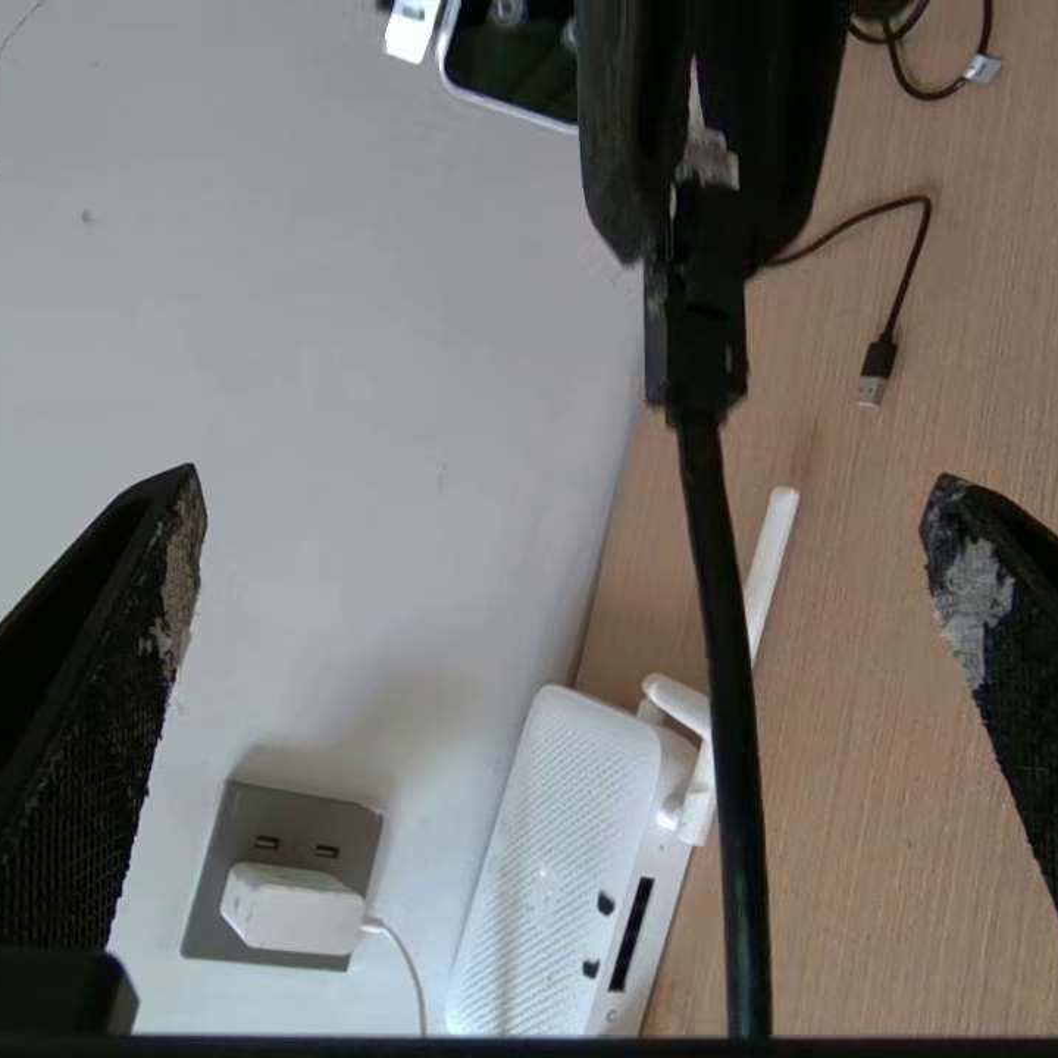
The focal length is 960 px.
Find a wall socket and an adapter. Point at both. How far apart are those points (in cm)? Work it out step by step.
Wall socket: pixel (276, 838), depth ≈ 49.5 cm
Adapter: pixel (290, 907), depth ≈ 46.1 cm
Difference in the image plane ≈ 2.7 cm
Depth difference = 49.5 − 46.1 = 3.4 cm
Distance = √(difference in the image plane² + depth difference²) = √(2.7² + 3.4²) = 4.3 cm
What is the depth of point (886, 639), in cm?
40.3
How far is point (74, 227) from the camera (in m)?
0.47
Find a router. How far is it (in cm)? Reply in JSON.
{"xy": [570, 869], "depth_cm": 48.3}
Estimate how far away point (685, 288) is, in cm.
12.3
